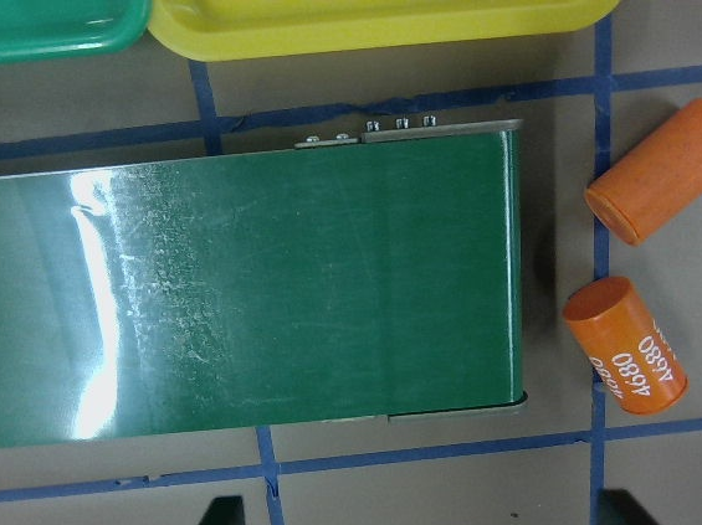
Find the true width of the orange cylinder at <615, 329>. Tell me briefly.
Measured across, the orange cylinder at <615, 329> comes to 45 millimetres.

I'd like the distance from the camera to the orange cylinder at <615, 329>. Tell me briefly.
The orange cylinder at <615, 329> has a depth from the camera of 345 millimetres.

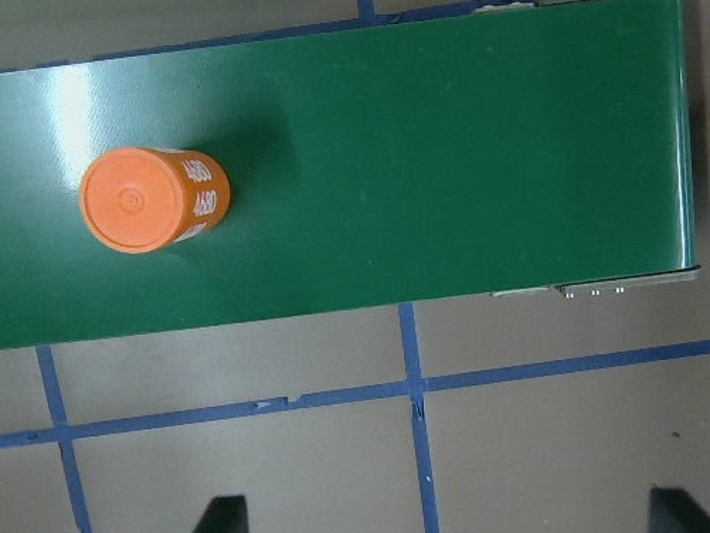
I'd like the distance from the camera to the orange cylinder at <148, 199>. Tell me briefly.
The orange cylinder at <148, 199> has a depth from the camera of 292 millimetres.

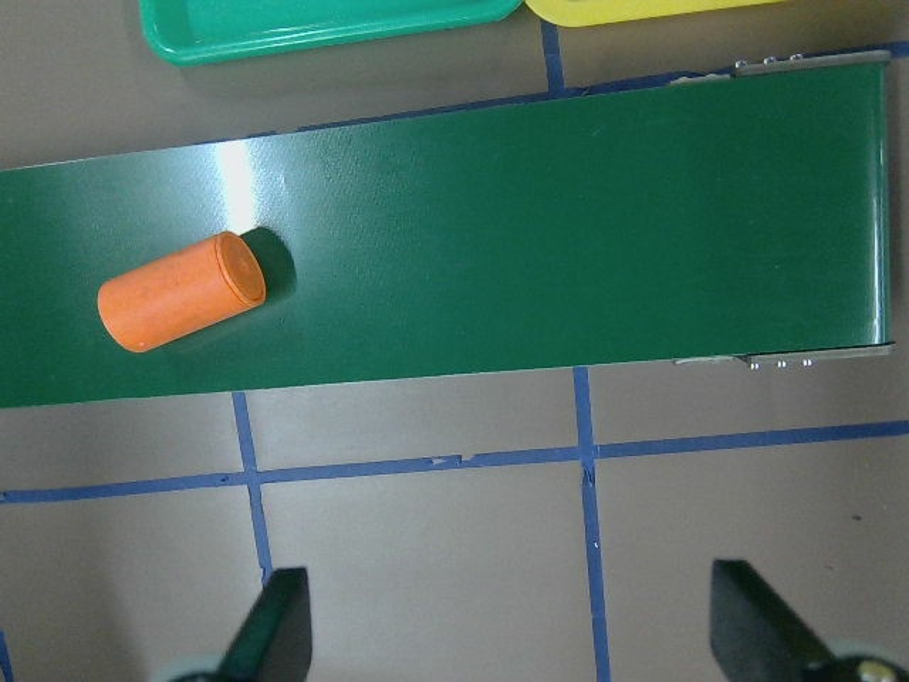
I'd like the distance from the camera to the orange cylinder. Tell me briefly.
The orange cylinder has a depth from the camera of 371 millimetres.

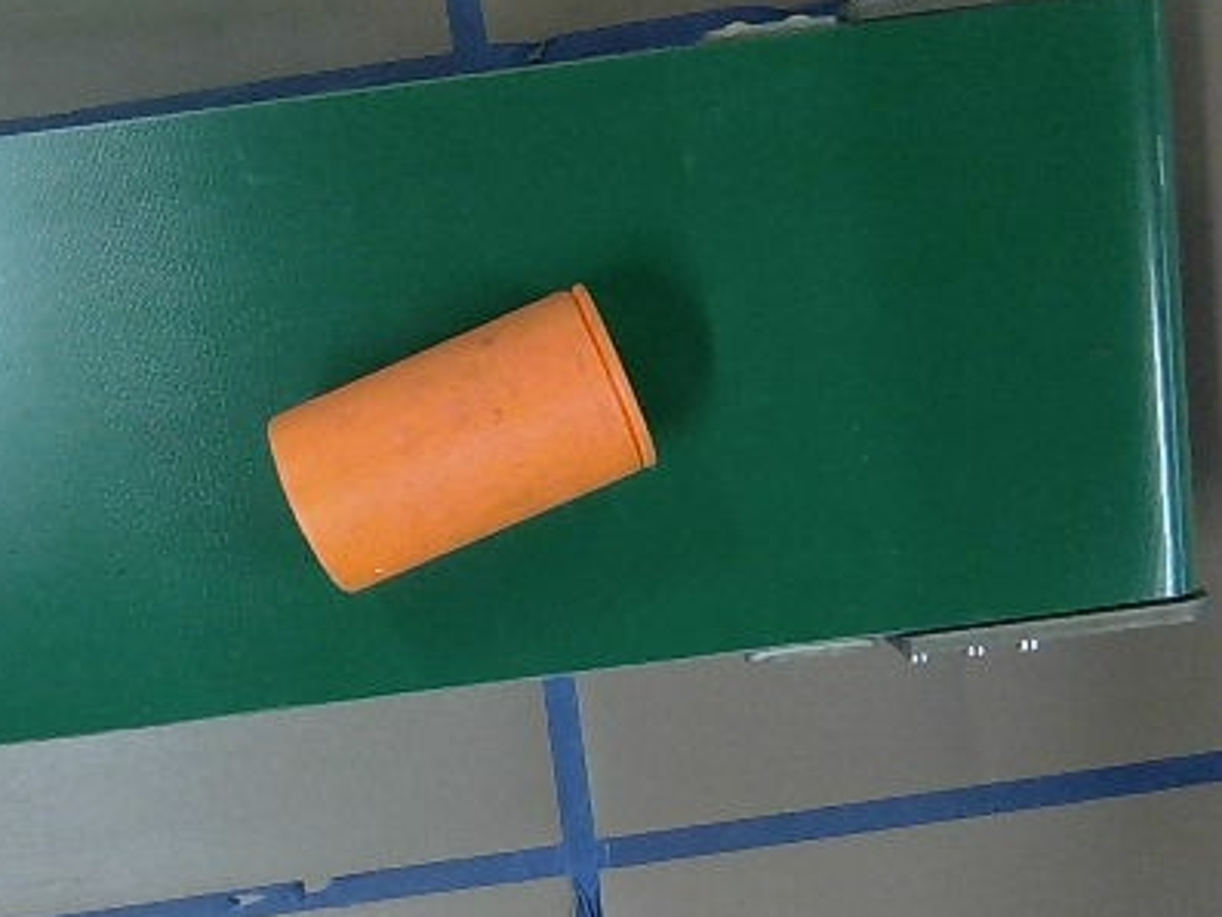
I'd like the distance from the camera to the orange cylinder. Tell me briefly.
The orange cylinder has a depth from the camera of 330 millimetres.

